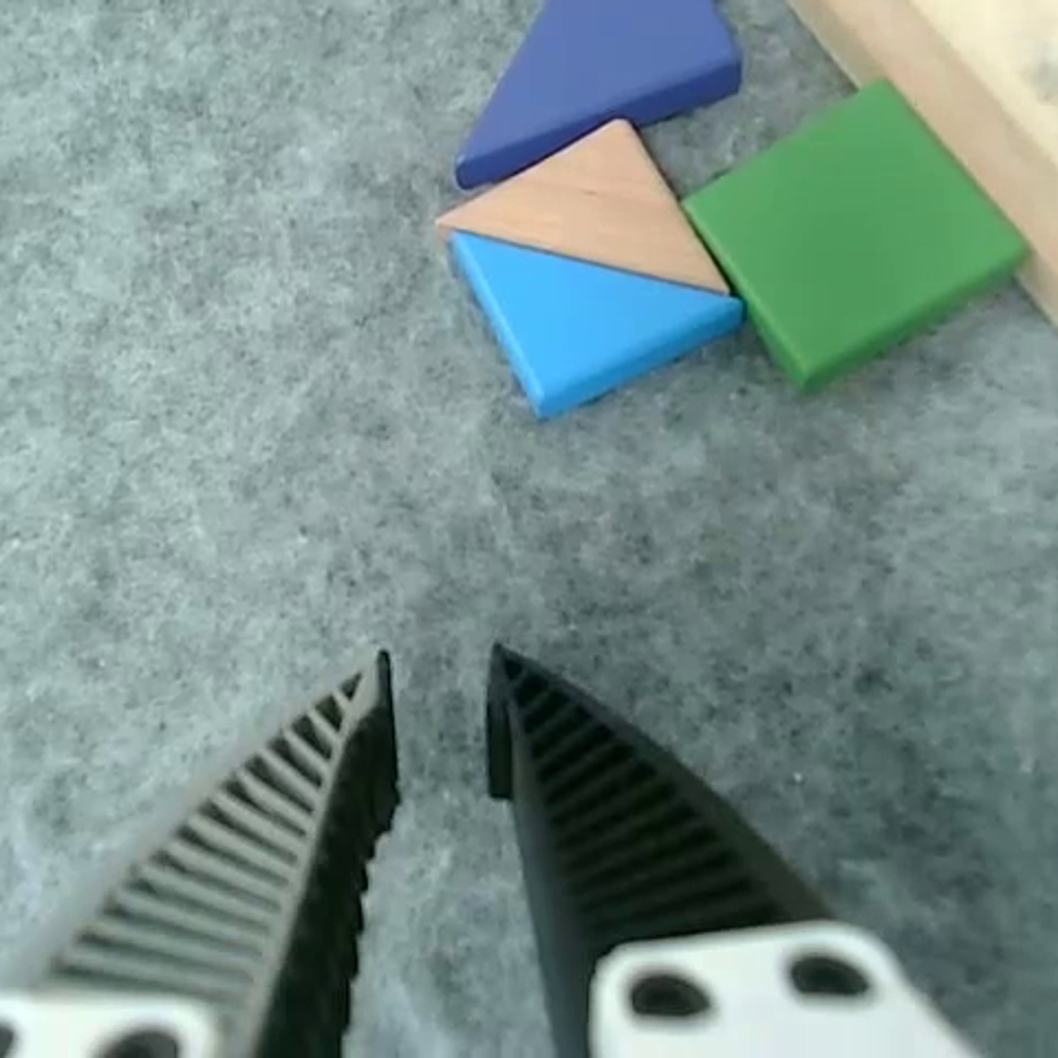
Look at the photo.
Q1. In 'from the camera, the tan triangle seen at x=596, y=203 is on the ___ of the green square seen at x=851, y=232', which option is incorrect, left or right?
A1. right

Q2. To keep a tool well away from the green square seen at x=851, y=232, on which side of the blue triangle seen at x=583, y=329 should it wait, left or right in the image?
A2. left

